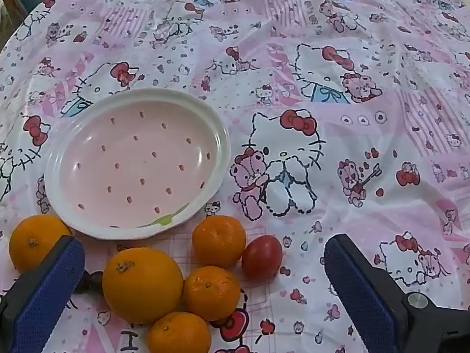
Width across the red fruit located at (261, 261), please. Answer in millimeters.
31 mm
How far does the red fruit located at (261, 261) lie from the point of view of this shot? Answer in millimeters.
217 mm
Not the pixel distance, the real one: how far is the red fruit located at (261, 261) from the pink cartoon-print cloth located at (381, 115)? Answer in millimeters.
226 mm
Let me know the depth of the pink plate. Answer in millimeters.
322 mm
